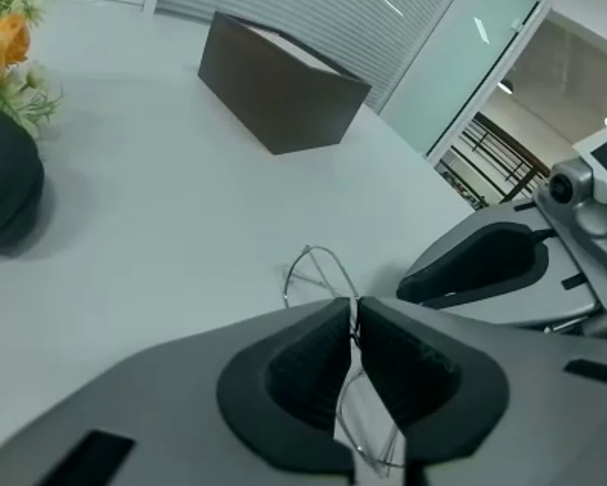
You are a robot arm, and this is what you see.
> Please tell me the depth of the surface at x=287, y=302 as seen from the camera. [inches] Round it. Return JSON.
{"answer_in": 6}
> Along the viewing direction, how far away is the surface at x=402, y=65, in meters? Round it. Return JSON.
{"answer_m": 0.84}
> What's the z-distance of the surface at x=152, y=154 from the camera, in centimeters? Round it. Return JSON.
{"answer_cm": 17}
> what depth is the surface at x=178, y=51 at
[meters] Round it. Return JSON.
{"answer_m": 0.30}
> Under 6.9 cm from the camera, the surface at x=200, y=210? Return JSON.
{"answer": false}
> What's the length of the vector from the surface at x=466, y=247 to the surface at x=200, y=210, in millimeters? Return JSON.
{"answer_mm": 182}
